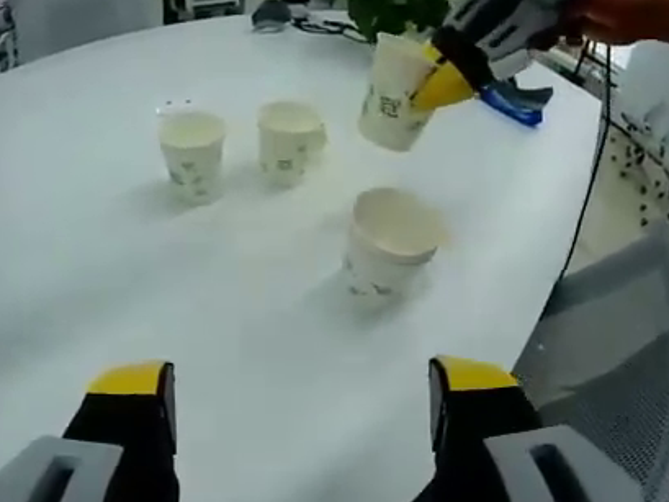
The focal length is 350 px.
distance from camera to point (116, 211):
33.9 cm.
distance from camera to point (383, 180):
45.8 cm.
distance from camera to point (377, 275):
27.3 cm.
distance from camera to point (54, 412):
19.0 cm.
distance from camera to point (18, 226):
28.6 cm.
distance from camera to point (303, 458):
22.6 cm.
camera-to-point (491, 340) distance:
32.2 cm.
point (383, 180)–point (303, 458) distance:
35.2 cm.
